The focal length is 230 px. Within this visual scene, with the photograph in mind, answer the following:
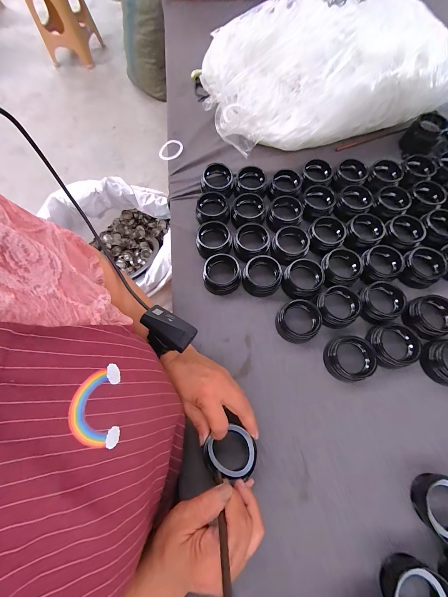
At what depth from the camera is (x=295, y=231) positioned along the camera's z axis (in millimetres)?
424

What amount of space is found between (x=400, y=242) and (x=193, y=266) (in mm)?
381

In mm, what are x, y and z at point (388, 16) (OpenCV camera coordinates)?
(270, -464, 381)

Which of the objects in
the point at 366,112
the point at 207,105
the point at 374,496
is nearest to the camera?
the point at 374,496

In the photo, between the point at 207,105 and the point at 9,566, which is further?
the point at 207,105

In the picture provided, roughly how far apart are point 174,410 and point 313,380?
0.693 ft

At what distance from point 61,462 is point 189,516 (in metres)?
0.14

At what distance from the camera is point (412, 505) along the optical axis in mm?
296

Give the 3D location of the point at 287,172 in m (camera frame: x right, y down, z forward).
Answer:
(0.128, -0.252, 0.465)

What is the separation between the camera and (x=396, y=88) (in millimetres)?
420

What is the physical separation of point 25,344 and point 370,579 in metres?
0.45

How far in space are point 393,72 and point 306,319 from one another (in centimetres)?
45.3

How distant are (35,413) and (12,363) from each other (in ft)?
0.13

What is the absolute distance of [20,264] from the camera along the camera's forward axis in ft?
0.59

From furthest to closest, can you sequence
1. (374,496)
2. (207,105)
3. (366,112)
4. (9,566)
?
1. (207,105)
2. (366,112)
3. (374,496)
4. (9,566)

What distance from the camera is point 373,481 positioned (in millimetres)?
305

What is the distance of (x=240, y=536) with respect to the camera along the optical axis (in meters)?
0.22

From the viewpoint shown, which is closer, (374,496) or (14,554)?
(14,554)

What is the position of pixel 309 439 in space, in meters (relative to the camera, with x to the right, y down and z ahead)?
(0.121, 0.200, 0.329)

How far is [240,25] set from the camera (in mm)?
449

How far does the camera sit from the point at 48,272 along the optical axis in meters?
0.20

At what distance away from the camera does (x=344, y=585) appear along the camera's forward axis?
0.899ft

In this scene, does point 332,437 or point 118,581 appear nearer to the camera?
point 118,581
